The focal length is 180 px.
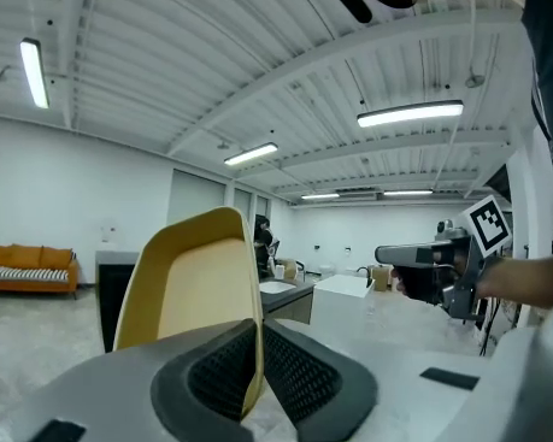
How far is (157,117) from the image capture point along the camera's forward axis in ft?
7.586

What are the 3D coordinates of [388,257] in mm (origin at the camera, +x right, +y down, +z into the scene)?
(162, 50, 242)

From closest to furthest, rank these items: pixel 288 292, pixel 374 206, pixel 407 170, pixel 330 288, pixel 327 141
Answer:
1. pixel 288 292
2. pixel 330 288
3. pixel 327 141
4. pixel 407 170
5. pixel 374 206

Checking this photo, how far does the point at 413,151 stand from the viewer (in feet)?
9.554

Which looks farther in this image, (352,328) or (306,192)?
(306,192)

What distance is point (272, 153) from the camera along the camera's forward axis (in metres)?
3.687

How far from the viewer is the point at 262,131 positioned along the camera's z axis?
289.1cm

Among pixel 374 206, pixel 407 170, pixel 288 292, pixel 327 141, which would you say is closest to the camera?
pixel 288 292

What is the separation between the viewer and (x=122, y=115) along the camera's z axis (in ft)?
6.790

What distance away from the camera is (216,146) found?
3.337 metres

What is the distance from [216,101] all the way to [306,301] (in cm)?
265.5

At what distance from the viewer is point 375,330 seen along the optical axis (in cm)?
219.9

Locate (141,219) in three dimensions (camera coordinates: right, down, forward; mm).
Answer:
(-2556, -50, 2922)

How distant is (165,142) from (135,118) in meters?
0.904

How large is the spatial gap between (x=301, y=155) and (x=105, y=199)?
383.5cm

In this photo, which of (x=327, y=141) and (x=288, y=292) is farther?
(x=327, y=141)

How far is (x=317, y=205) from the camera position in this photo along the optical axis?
19.014 feet

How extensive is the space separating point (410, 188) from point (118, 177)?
21.860ft

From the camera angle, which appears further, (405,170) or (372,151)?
(405,170)

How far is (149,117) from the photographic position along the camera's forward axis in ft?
7.497

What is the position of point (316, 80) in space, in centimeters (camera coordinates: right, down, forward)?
(47.0, -157.1, 175.7)

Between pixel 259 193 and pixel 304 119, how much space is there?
118.36 inches

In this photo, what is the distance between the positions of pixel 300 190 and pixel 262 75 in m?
3.664
